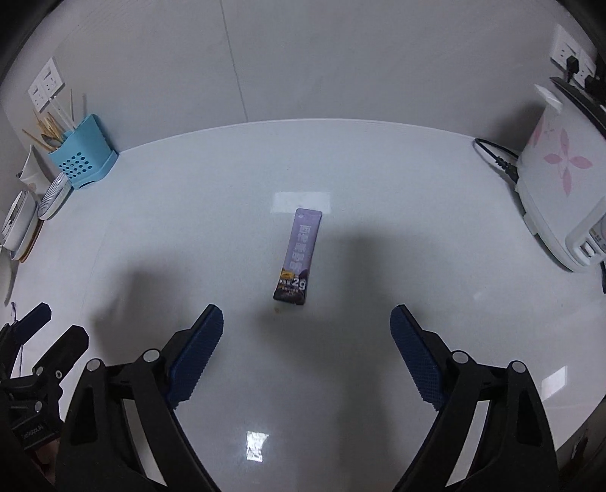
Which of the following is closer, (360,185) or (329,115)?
(360,185)

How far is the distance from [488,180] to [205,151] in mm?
440

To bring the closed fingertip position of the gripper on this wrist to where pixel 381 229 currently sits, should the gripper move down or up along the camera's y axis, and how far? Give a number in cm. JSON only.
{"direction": "up", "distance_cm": 5.6}

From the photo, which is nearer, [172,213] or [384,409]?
[384,409]

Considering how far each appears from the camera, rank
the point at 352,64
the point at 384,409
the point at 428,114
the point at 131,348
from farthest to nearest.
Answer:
the point at 428,114
the point at 352,64
the point at 131,348
the point at 384,409

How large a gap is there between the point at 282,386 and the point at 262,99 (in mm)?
375

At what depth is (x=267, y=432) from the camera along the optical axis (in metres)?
0.144

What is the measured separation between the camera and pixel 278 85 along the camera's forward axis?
0.285 m

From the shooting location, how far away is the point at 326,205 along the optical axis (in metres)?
0.249

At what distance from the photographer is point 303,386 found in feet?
0.535

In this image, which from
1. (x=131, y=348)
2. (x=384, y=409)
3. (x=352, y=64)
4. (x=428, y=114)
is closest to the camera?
(x=384, y=409)

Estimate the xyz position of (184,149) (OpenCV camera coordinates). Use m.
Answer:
(-0.206, -0.166, 0.326)

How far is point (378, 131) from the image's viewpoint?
1.042 feet

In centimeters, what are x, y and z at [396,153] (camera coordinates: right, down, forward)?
(12.4, -13.3, 29.1)

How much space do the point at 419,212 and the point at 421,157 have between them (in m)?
0.108

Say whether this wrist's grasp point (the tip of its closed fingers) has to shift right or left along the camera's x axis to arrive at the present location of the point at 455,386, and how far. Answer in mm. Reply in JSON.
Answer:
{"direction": "right", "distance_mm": 45}

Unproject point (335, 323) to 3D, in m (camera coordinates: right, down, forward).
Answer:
(0.023, 0.063, 0.188)

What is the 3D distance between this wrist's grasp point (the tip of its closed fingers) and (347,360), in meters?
0.076

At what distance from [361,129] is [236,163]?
19.5cm

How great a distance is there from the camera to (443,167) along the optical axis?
0.913 ft

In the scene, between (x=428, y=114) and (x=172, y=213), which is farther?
(x=428, y=114)

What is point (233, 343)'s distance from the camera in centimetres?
18.2

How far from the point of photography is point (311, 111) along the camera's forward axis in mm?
325

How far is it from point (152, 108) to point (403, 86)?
42.3 centimetres

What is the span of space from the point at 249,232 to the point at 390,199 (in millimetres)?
160

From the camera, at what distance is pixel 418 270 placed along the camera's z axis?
0.207 metres

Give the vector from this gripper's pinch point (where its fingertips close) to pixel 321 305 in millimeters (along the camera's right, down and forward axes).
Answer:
(11, 13, 67)
